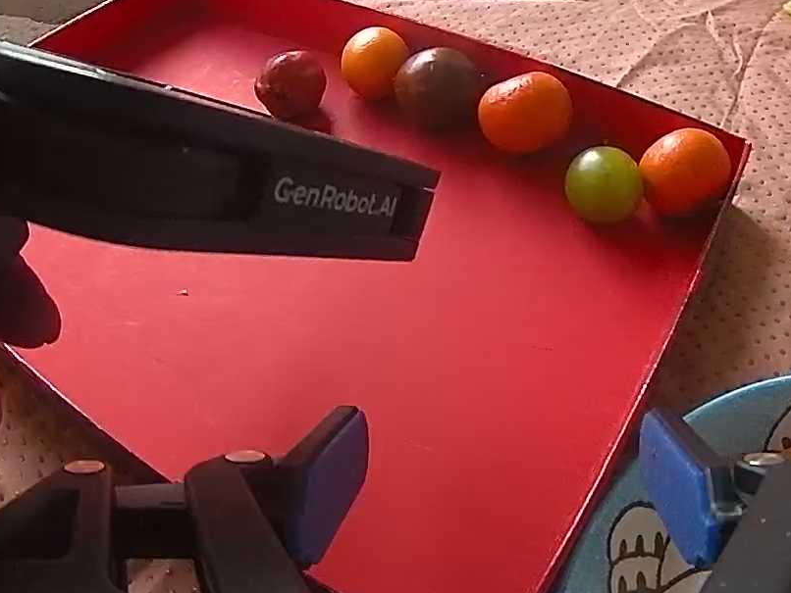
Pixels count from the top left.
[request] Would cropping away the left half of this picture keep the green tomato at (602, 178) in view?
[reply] yes
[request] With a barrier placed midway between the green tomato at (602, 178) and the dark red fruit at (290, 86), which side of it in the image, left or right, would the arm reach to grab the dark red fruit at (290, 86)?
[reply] left
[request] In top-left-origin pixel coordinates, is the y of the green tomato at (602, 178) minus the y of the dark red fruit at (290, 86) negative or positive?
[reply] positive
